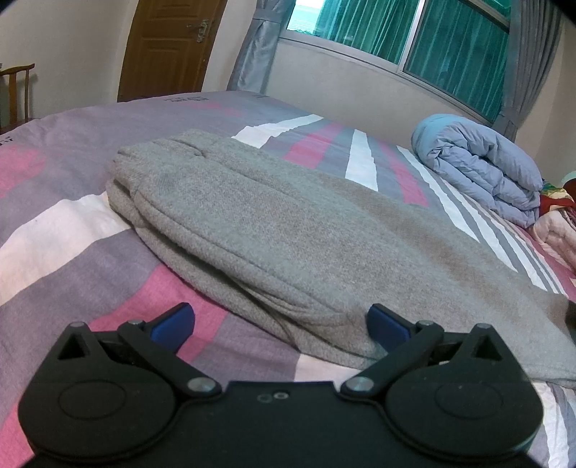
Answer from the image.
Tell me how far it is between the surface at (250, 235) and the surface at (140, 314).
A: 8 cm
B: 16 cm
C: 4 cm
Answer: A
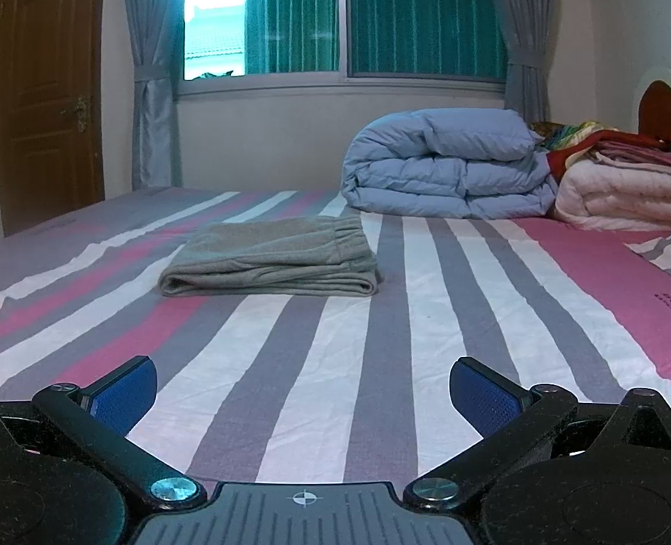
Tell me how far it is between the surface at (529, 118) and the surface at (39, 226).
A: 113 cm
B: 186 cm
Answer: B
